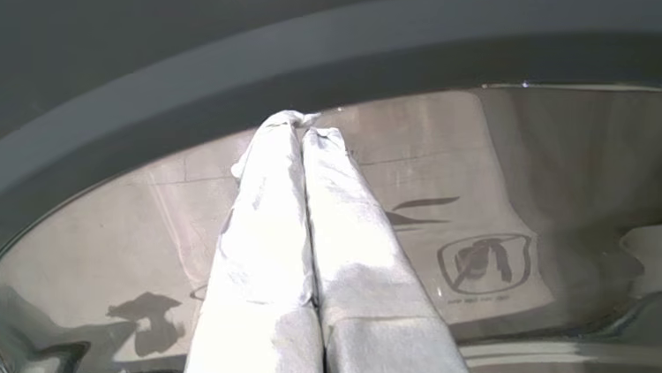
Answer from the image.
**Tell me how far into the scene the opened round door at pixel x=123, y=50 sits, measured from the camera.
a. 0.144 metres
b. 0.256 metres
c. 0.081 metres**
a

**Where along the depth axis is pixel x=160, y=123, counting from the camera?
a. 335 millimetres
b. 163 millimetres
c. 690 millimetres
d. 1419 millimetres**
b

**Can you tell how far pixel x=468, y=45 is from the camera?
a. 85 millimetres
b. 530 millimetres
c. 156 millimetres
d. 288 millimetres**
c

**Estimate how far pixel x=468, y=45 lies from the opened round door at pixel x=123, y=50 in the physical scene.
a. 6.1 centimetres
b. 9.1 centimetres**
b

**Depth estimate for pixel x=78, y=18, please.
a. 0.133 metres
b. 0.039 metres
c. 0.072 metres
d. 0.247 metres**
a

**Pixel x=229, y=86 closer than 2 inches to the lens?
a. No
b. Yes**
a

